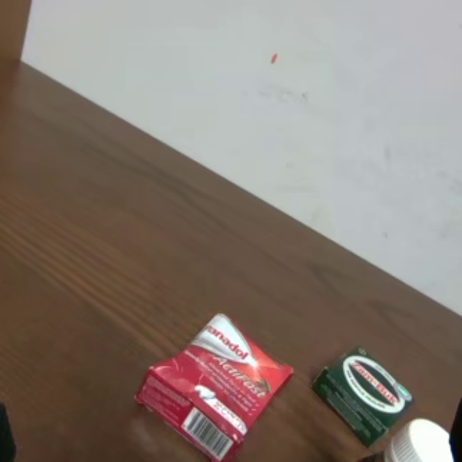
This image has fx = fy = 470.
1. Shift needed to aim at the white cap @ (419, 455), excluding any forward motion (centimetres)?
Move the gripper 8.8 cm right and 9.5 cm down.
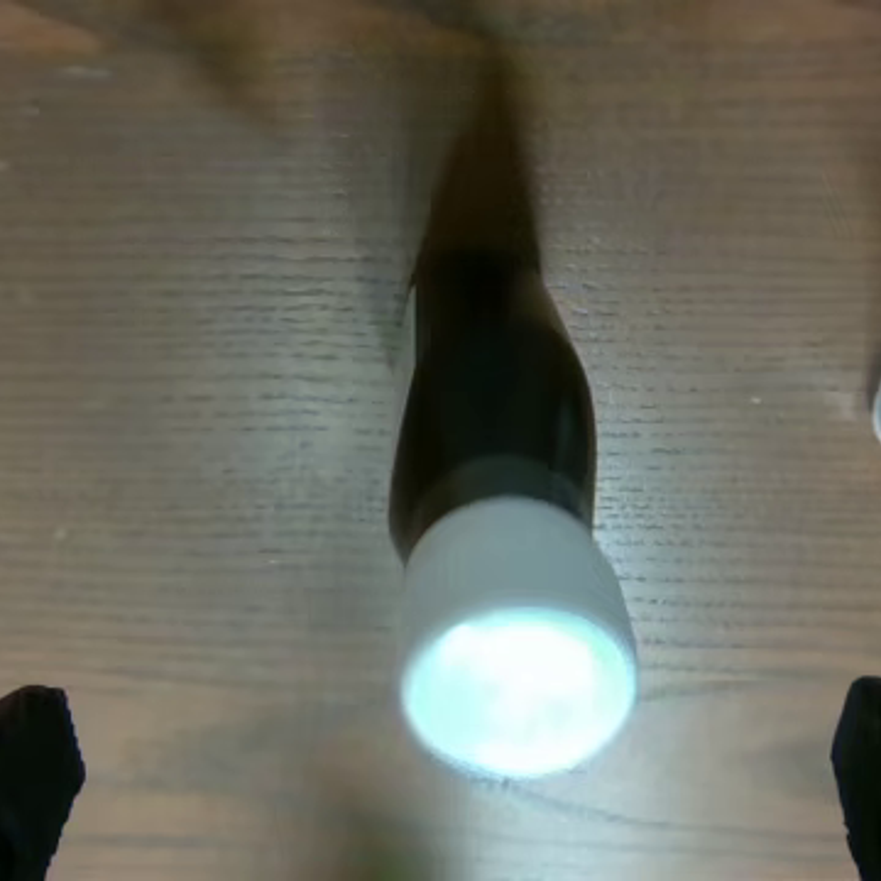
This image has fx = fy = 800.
2. Shift needed to aim at the white cap @ (520, 659), excluding any forward motion (centimetres)?
Move the gripper 1.1 cm right and 0.9 cm up.
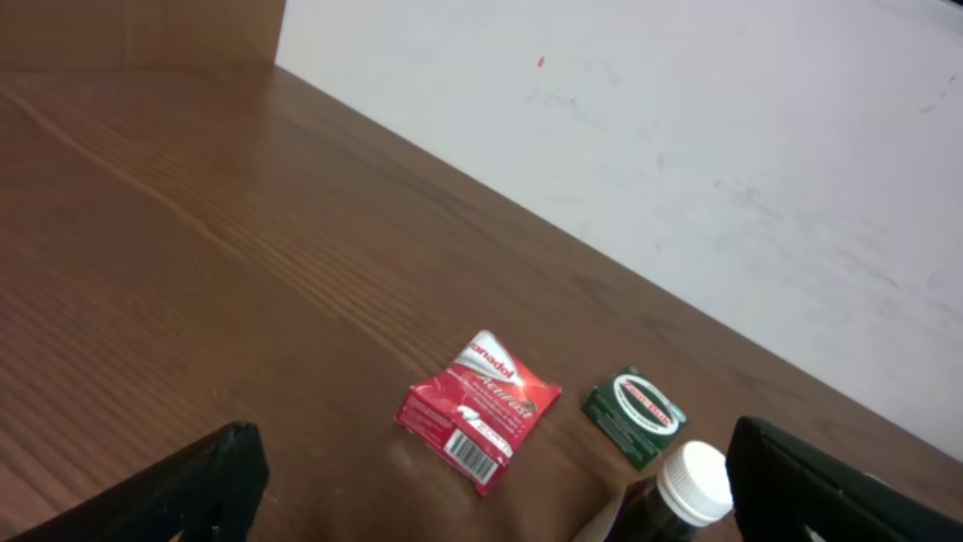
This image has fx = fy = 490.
3. Shift needed to aim at the white cap @ (694, 481), excluding any forward motion (centimetres)?
Move the gripper 8.8 cm right and 9.5 cm down.
